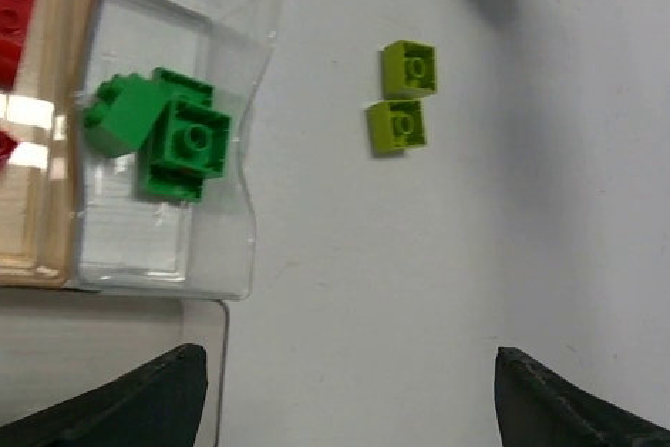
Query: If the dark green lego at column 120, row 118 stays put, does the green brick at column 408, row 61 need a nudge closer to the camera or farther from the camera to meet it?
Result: Closer.
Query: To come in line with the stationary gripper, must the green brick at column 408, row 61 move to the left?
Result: Yep.
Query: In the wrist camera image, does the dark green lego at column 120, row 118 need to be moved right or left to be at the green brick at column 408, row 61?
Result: Right.
